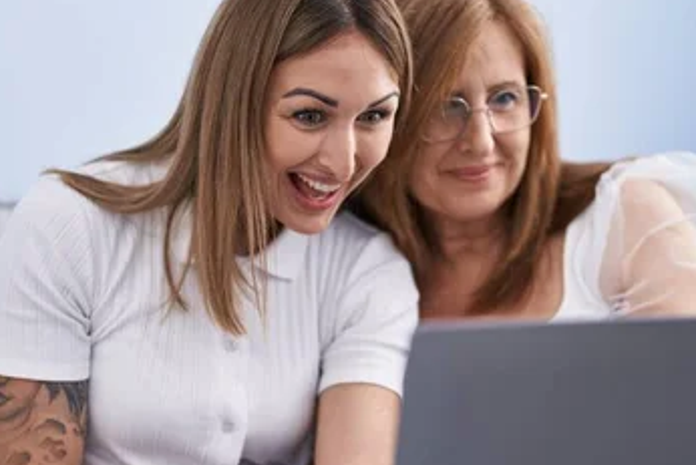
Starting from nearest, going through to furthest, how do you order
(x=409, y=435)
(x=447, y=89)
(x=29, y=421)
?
(x=409, y=435) < (x=29, y=421) < (x=447, y=89)

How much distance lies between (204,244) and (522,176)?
44 cm

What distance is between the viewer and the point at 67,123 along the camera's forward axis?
1969 mm

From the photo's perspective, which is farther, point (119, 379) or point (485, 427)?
point (119, 379)

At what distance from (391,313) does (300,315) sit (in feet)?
0.32

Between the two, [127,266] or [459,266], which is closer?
[127,266]

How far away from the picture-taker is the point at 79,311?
1.43m

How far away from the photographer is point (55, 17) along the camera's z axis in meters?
1.94

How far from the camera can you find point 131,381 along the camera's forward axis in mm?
1428

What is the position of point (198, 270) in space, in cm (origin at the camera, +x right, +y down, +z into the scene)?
(-15, 4, 146)

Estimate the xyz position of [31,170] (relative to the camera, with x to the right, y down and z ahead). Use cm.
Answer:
(-42, -8, 194)

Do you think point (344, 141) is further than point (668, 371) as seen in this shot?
Yes

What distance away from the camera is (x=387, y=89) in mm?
1436

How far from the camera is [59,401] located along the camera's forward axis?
1380 millimetres

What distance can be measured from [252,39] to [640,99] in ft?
4.34

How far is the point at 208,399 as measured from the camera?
1442 millimetres

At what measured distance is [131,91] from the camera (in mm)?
2025

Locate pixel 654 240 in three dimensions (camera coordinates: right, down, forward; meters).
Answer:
(0.34, 0.01, 1.63)

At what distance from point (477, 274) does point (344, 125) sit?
38cm

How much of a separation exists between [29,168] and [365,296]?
597 millimetres

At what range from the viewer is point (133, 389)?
1.43m

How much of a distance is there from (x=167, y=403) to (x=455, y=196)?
0.43m

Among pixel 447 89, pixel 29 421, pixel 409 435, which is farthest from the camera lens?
pixel 447 89
